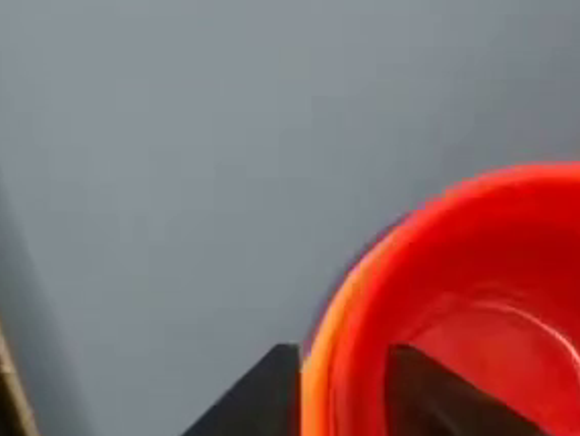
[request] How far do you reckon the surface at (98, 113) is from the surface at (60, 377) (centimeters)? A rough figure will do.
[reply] About 7 centimeters.
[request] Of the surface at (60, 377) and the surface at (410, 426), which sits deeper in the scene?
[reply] The surface at (60, 377).
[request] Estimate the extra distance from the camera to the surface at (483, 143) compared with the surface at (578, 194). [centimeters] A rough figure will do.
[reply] About 6 centimeters.
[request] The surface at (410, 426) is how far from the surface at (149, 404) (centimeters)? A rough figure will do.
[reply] About 10 centimeters.
